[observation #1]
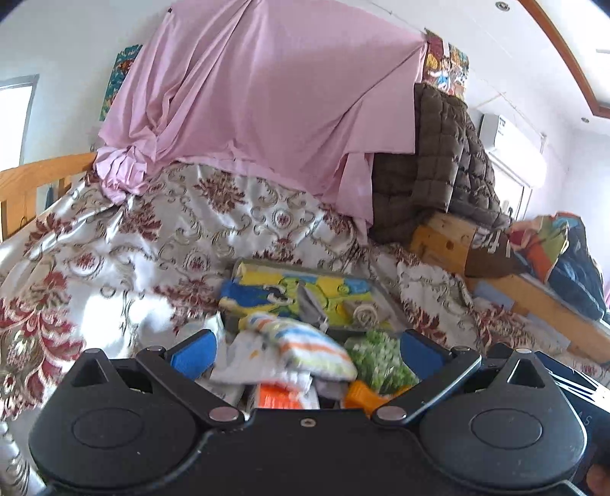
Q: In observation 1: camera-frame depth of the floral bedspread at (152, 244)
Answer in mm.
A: 586
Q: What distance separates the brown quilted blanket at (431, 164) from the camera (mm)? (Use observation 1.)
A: 859
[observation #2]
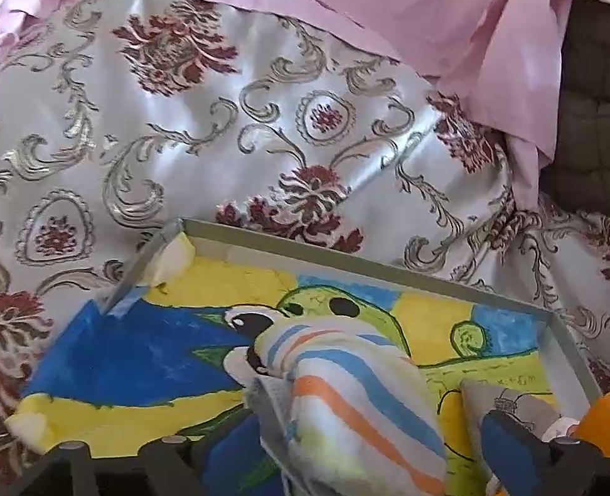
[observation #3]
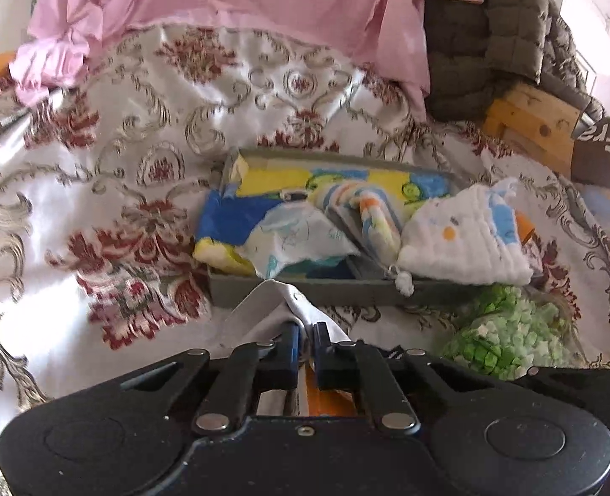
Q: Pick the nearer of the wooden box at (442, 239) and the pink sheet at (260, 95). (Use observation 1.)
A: wooden box
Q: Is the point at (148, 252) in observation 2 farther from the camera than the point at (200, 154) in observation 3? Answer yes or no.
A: no
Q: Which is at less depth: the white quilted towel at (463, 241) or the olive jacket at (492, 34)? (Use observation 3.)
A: white quilted towel
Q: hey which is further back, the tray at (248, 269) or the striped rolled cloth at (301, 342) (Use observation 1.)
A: tray
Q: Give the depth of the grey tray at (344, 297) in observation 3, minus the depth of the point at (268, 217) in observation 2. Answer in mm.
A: -165
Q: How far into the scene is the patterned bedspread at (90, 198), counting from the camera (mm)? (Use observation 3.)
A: 283
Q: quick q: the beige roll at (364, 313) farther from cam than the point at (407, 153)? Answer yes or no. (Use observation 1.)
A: no
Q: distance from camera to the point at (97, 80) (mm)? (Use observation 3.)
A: 394
